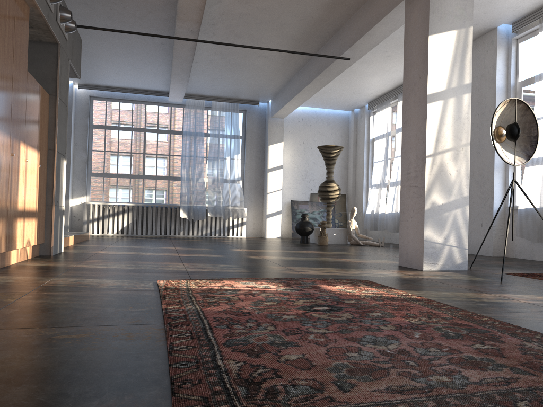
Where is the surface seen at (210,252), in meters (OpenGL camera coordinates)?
(-1.25, -0.60, -7.25)

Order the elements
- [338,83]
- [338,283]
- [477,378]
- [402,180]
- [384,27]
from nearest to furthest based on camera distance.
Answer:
[477,378], [338,283], [402,180], [384,27], [338,83]

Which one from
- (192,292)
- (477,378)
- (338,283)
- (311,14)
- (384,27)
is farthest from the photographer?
(311,14)

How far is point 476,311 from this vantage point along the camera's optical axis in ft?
9.51

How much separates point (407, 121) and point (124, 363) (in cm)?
488

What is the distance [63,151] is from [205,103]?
747cm

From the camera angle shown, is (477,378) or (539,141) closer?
(477,378)

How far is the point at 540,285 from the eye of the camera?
14.0 ft

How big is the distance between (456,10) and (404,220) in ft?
8.31

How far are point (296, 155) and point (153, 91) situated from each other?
14.6 feet

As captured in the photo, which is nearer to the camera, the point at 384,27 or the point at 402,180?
the point at 402,180

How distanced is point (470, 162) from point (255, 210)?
22.5ft

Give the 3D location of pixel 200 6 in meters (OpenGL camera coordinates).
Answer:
(-1.27, 2.90, -6.56)

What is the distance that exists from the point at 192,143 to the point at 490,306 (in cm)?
1125

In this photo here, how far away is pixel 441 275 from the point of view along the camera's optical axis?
4846mm

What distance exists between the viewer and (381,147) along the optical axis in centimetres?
1285

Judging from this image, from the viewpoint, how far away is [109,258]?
5.74m

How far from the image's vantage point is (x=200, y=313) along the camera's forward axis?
2.55 m

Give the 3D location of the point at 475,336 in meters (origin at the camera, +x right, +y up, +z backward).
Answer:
(0.87, -0.58, -2.21)

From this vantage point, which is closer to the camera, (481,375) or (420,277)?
(481,375)

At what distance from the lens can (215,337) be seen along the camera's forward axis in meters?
2.06

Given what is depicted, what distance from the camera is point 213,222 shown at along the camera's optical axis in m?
13.2

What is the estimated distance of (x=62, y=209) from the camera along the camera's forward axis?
21.3 ft
